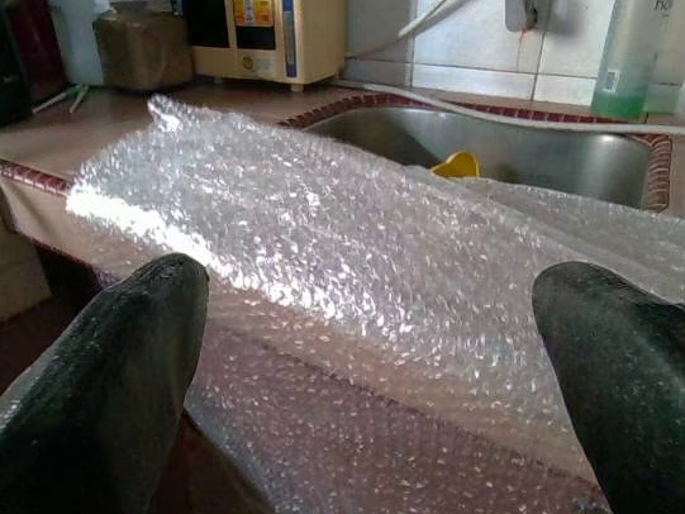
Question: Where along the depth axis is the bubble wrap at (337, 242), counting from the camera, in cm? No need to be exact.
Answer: 31 cm.

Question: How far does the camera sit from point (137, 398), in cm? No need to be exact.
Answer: 7 cm.

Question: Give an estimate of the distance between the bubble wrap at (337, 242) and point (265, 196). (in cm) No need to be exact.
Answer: 8 cm.

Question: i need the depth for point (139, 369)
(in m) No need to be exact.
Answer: 0.07 m.

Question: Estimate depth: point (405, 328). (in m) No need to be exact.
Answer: 0.27 m.

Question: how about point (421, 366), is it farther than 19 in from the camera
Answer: No.

